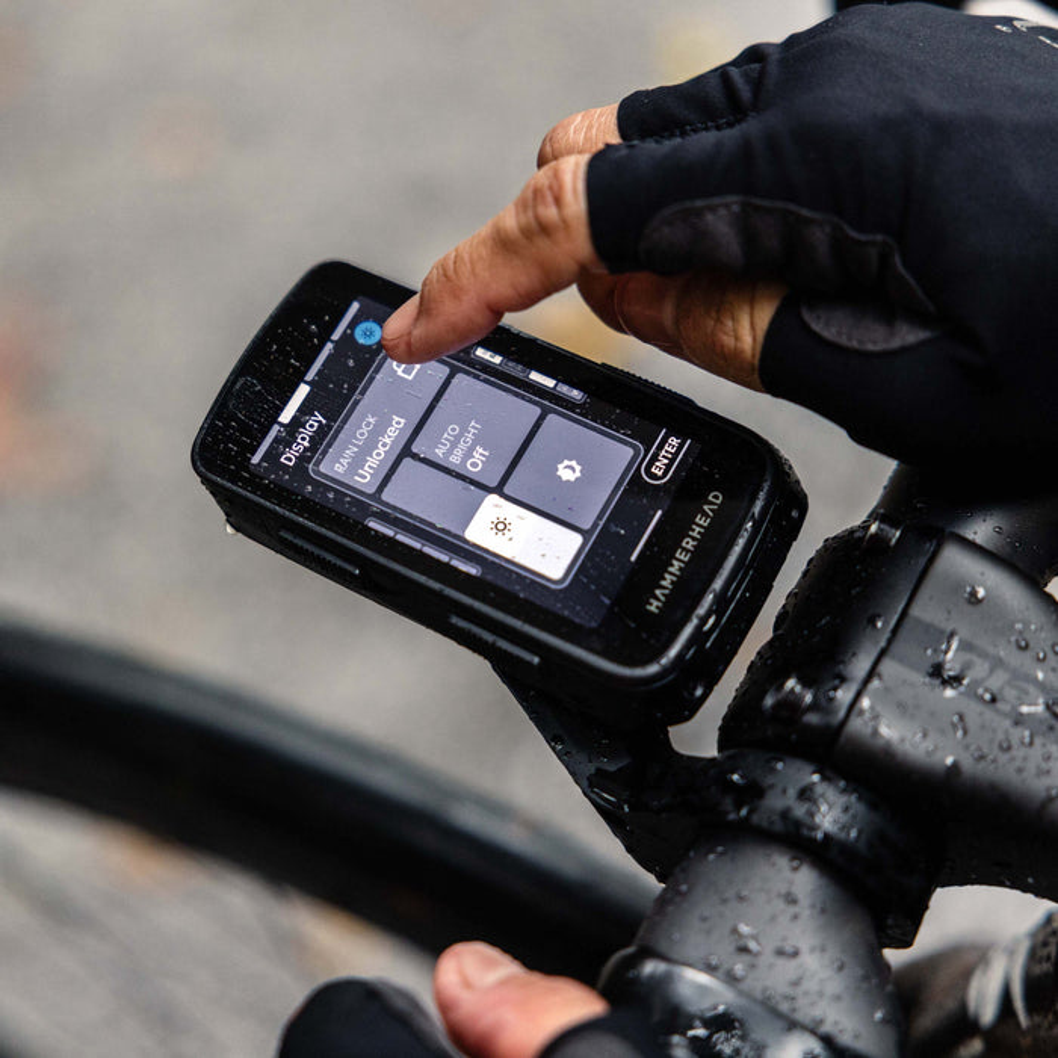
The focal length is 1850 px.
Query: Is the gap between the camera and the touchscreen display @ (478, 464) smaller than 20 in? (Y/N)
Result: Y
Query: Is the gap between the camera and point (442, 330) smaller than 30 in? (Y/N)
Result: Y
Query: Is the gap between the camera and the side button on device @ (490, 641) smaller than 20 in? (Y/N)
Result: Y
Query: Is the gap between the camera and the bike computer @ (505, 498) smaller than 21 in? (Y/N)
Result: Y
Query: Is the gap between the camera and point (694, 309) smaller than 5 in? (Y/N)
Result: N
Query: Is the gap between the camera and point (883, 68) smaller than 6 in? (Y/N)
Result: N
